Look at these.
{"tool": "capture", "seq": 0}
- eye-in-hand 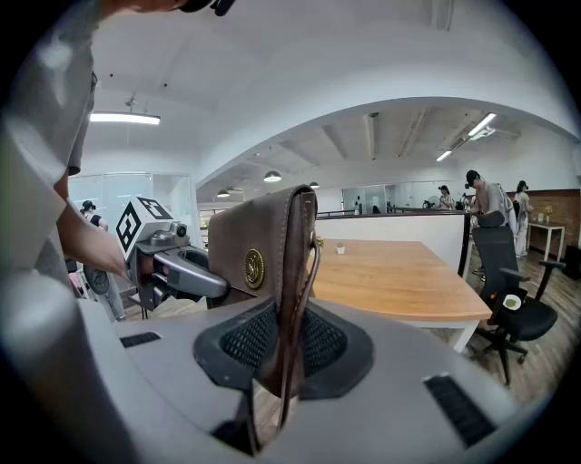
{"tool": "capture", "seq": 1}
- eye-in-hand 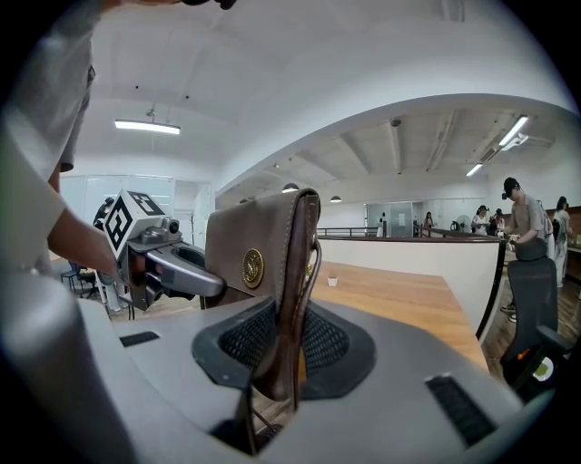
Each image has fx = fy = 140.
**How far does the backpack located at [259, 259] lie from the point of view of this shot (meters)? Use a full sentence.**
The z-distance from the camera to the backpack located at [259, 259] is 0.12 m.

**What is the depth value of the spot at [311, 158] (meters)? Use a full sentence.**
The distance from the camera to the spot at [311, 158] is 4.35 m.

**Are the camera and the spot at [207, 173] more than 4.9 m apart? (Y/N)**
N

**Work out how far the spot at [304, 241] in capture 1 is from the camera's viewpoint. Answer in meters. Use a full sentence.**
The z-distance from the camera to the spot at [304, 241] in capture 1 is 0.10 m.

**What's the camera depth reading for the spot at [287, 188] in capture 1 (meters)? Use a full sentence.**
The z-distance from the camera to the spot at [287, 188] in capture 1 is 3.83 m.

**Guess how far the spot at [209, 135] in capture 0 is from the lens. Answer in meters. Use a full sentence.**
The scene depth at the spot at [209, 135] in capture 0 is 2.55 m.

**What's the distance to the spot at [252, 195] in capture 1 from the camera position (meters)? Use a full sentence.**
The scene depth at the spot at [252, 195] in capture 1 is 6.30 m.

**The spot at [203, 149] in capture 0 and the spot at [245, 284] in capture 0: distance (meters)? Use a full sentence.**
distance from the spot at [203, 149] in capture 0 to the spot at [245, 284] in capture 0 is roughly 4.01 m

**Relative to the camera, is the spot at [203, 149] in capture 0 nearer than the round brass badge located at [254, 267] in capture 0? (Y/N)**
N

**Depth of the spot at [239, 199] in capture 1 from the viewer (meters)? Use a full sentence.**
The distance between the camera and the spot at [239, 199] in capture 1 comes out to 6.07 m.

